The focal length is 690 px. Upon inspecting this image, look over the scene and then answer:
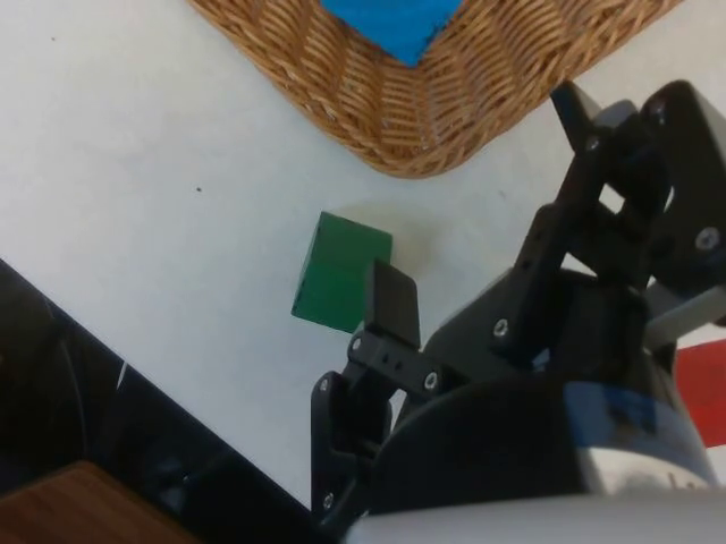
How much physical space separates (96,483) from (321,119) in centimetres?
56.0

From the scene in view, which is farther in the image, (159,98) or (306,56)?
(159,98)

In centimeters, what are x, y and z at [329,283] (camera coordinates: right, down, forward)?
(-2.1, 0.0, 41.0)

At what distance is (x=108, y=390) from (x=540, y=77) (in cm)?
107.4

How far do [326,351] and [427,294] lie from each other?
9.6cm

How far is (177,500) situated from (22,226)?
57.43 inches

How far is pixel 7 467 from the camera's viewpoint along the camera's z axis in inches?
49.16

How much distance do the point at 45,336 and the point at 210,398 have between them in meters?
0.718

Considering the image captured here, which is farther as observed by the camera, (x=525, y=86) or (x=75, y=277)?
(x=75, y=277)

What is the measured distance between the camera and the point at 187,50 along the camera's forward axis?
0.379 meters

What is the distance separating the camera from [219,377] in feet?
1.808

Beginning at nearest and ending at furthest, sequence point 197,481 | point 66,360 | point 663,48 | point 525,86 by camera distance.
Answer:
point 525,86
point 663,48
point 66,360
point 197,481

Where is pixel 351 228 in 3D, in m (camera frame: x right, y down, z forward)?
(-0.009, -0.035, 0.434)

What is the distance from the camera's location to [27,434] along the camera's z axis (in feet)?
4.031

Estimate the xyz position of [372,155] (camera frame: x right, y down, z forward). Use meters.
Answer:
(0.004, -0.064, 0.341)

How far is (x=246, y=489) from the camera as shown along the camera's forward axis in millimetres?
1767

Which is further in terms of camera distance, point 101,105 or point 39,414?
point 39,414

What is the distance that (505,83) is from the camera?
1.055ft

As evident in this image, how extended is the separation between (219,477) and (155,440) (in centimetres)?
21.6

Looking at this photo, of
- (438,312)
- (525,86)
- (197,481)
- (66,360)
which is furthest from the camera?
(197,481)

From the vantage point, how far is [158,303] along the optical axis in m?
0.504

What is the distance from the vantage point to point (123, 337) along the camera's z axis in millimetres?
531

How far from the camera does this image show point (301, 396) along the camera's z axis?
0.555 m
